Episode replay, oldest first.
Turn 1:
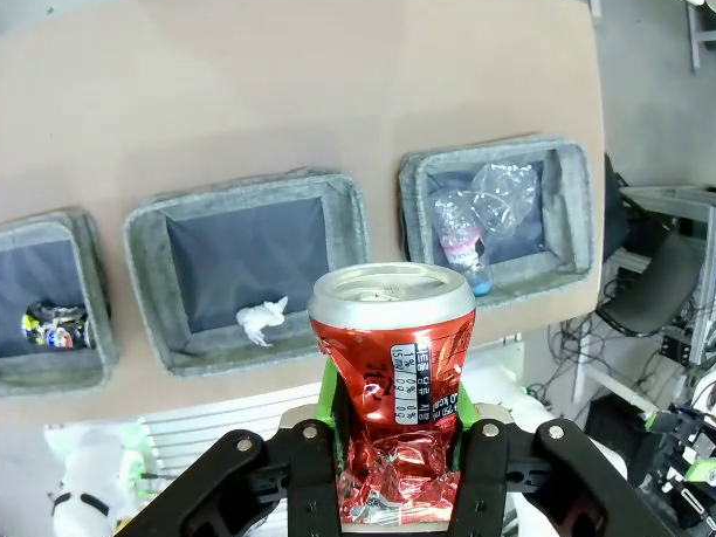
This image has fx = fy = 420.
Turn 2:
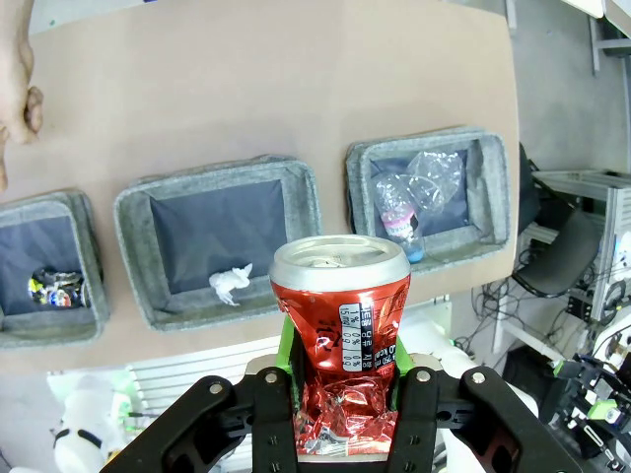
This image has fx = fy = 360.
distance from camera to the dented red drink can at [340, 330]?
0.11 metres
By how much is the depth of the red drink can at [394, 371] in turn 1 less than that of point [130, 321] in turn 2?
0.44 metres
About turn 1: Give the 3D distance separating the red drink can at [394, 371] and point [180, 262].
0.49 metres
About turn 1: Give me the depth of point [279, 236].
0.56 metres
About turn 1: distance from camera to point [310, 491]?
0.08 metres
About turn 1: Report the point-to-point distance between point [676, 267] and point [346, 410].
1.38 metres
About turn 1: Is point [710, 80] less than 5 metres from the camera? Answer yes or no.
Yes
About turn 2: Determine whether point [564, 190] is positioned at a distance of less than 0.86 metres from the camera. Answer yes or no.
No
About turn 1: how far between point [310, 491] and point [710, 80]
3.15 metres
